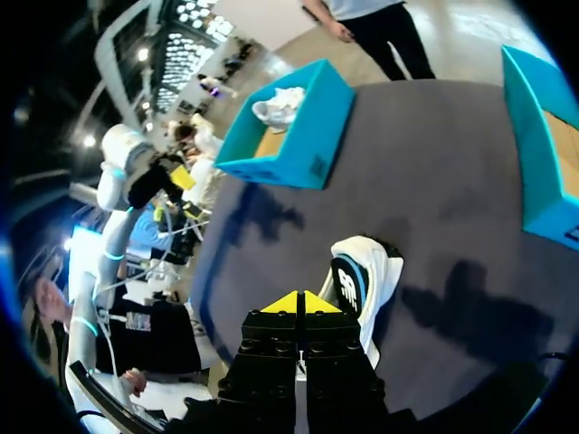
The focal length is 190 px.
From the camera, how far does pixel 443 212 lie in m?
0.239

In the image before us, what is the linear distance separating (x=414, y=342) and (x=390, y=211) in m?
0.226

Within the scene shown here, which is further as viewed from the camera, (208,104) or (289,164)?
(208,104)

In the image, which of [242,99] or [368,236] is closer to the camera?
[368,236]

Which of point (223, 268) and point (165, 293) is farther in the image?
point (165, 293)

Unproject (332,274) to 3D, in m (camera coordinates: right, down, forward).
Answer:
(0.041, 0.071, 0.252)

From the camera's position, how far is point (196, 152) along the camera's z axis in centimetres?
170.1

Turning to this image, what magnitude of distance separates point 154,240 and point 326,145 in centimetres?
321.8

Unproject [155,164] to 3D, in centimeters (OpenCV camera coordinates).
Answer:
(-25.7, -10.2, 24.8)

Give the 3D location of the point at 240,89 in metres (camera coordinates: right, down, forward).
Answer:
(-1.665, -3.554, 4.008)

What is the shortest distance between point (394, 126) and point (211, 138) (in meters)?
1.891

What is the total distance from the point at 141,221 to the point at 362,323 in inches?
128.96

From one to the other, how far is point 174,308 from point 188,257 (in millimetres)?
2776

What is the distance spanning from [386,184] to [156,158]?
416 millimetres

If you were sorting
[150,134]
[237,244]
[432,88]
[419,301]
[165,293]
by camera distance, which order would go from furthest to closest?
1. [150,134]
2. [165,293]
3. [237,244]
4. [432,88]
5. [419,301]

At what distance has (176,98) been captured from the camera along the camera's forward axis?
467.2 cm

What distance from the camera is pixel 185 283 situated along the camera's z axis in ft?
10.058

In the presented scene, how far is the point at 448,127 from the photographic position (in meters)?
0.247

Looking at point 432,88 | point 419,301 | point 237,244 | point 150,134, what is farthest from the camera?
point 150,134

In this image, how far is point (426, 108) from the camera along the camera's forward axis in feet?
0.926

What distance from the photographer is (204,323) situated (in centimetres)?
65.9

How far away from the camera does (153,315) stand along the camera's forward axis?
586 millimetres

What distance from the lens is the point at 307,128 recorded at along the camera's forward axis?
13.37 inches
